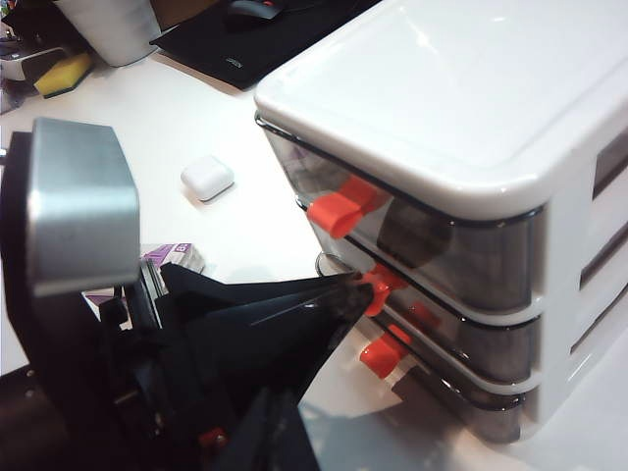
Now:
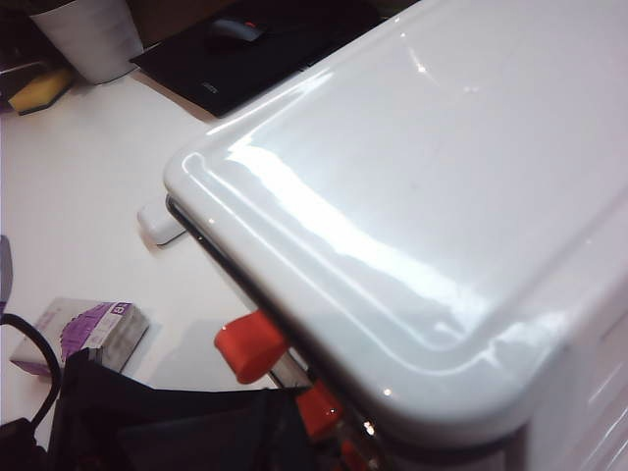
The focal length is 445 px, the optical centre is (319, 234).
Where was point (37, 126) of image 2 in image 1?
[65, 107]
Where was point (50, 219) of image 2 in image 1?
hidden
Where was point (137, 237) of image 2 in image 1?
[182, 196]
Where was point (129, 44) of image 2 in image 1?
[147, 28]
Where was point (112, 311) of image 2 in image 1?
[175, 250]
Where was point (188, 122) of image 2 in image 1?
[215, 96]
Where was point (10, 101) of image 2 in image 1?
[35, 85]
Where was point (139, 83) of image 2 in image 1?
[160, 64]
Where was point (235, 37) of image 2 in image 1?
[253, 16]
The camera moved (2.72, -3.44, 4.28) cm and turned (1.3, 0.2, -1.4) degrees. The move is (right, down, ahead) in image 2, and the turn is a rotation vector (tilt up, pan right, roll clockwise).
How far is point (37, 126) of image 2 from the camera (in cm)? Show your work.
Same point in image 1: (65, 107)
Lens distortion: small
Corrected for the turn = (65, 107) rotated by (-1.3, -0.2, 1.4) degrees = (68, 111)
Disparity in x = 68 - 37 = 31 px
Pixels from centre = 68 - 319 = -251 px
Depth = (focal length * move right - pixels from centre * move ahead) / disparity = (445 * 2.72 - (-251) * 4.28) / 31 = (1210.4 - (-1074.28)) / 31 = 2284.68 / 31 = 73.7 cm
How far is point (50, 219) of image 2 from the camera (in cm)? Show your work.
Same point in image 1: hidden, so can't triangulate
Estimated depth ~ 48.7 cm
